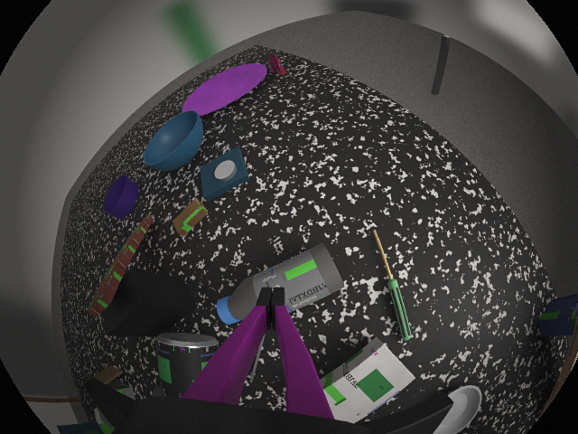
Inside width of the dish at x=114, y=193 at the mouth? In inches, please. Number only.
4

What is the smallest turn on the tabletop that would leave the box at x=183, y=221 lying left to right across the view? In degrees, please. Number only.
40

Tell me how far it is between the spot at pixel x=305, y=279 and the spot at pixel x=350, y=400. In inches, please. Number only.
5

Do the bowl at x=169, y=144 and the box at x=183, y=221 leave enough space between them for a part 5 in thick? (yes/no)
No

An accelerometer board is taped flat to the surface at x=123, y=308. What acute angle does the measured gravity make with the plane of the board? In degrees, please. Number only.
90

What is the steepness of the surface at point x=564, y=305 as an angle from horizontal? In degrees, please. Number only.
90

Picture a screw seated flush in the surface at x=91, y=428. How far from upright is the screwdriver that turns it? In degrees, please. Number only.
90

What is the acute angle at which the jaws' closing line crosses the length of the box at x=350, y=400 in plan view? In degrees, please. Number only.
37

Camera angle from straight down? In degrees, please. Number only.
28

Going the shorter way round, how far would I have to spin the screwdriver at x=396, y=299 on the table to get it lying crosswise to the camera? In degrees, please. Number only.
78

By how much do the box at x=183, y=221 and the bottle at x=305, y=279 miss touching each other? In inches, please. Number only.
5

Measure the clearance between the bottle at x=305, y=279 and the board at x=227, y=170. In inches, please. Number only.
6

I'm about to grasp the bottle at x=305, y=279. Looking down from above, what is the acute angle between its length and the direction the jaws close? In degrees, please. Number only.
21

